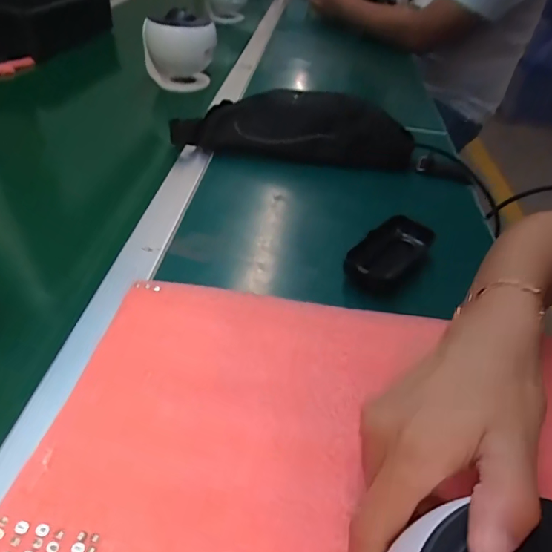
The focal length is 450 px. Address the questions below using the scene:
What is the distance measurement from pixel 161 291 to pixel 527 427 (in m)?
0.29

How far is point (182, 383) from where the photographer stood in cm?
31.2

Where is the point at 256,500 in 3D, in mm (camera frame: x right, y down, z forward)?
(-11, 129, 256)

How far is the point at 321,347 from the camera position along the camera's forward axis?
348 mm

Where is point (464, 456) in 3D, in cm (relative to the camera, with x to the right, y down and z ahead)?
(7.5, 7.2, 17.7)

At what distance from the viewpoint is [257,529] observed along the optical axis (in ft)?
0.80

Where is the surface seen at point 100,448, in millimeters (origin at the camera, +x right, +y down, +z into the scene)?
(-108, 106, 273)

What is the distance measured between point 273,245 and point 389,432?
289 mm

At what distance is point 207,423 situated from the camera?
291 mm

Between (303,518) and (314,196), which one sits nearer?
(303,518)

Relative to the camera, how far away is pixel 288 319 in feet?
1.20

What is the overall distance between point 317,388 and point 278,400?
0.03 meters

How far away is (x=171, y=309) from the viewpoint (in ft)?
1.19

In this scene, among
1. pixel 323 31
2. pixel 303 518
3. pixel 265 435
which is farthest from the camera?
pixel 323 31

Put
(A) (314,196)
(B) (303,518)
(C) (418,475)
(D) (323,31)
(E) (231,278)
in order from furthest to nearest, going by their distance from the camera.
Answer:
(D) (323,31), (A) (314,196), (E) (231,278), (B) (303,518), (C) (418,475)

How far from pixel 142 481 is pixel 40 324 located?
947 mm

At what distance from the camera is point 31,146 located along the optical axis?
1.08 meters

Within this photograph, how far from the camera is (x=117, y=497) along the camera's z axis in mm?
254

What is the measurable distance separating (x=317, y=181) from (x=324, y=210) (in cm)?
6.1

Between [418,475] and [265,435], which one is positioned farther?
[265,435]

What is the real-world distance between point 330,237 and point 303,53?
94.0cm

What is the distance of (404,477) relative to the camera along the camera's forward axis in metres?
0.18
